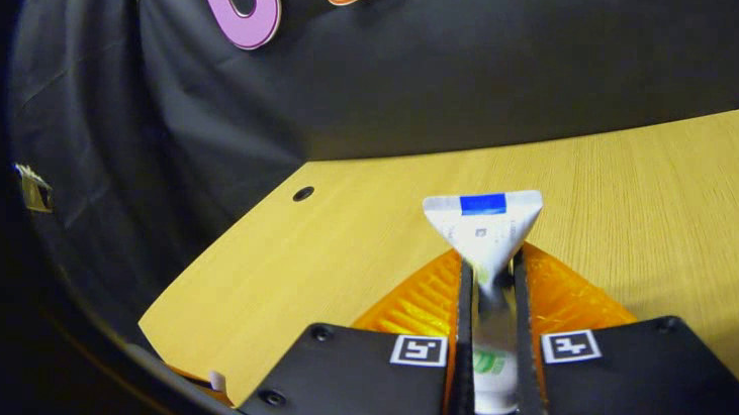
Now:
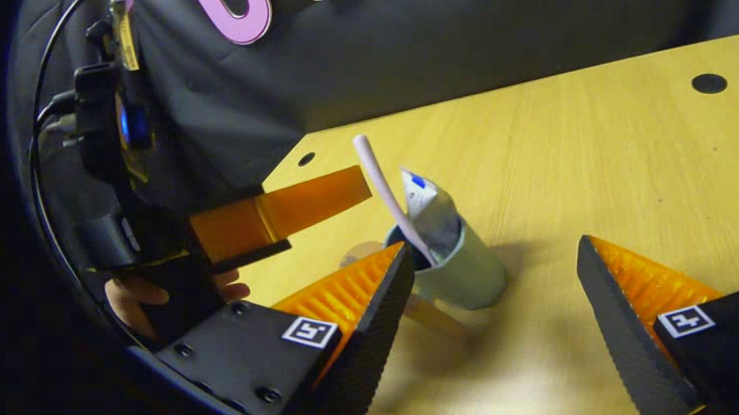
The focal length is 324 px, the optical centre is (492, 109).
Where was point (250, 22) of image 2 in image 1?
[255, 23]
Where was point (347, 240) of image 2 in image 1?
hidden
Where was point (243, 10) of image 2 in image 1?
[249, 8]
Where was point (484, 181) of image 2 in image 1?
hidden
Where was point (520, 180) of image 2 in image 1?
[601, 280]
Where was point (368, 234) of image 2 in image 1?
hidden
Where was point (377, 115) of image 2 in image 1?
[394, 154]
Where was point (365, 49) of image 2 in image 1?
[389, 73]
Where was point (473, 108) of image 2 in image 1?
[522, 163]
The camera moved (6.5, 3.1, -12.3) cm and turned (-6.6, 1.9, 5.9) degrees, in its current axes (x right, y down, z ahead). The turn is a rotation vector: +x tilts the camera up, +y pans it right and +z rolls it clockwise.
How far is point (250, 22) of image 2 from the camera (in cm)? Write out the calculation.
Match in image 1: (255, 23)
Lens distortion: too large to triangulate
Depth ≈ 56.0 cm
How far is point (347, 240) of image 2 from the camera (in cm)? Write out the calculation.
Match in image 1: hidden, so can't triangulate
Depth ≈ 36.0 cm
